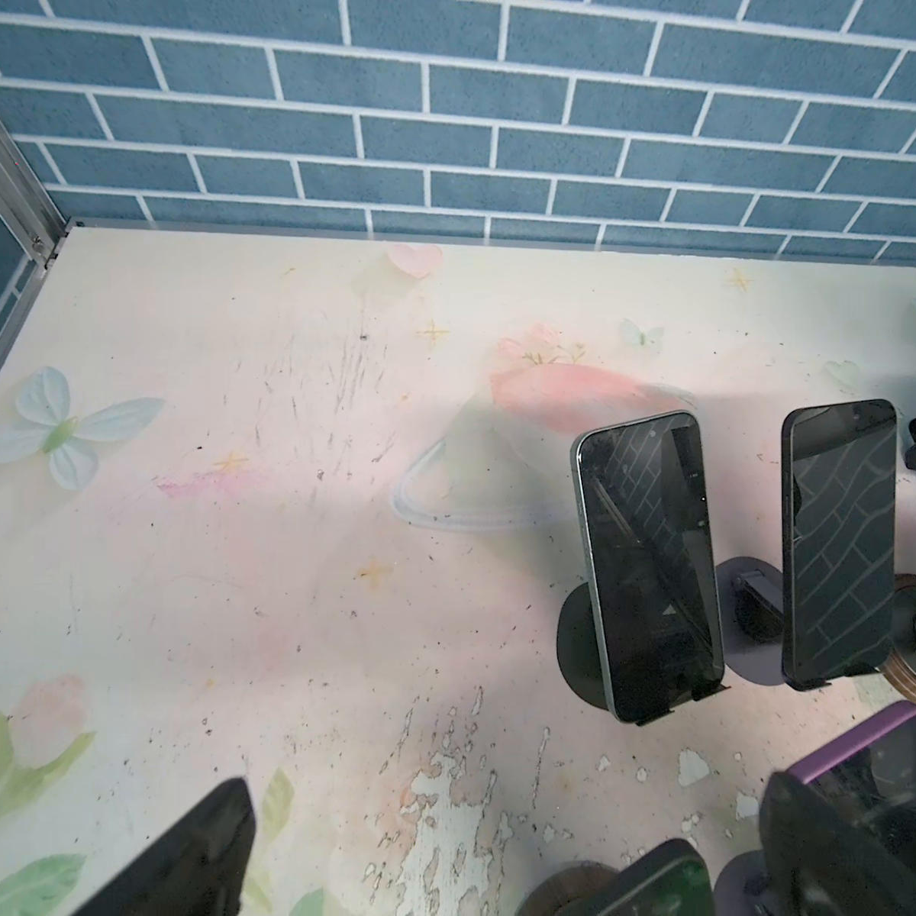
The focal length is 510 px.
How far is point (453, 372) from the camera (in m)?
0.446
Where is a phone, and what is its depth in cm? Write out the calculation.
Pixel: (637, 462)
Endpoints: (632, 421), (670, 709)
Apparent span = √((670 - 632)² + (709 - 421)²) = 290 px
Real span ≈ 14.6 cm
Distance = focal length · real span / apparent span = 510 · 14.6 / 290 = 25.7 cm
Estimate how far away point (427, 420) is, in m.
0.419
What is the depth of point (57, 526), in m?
0.350
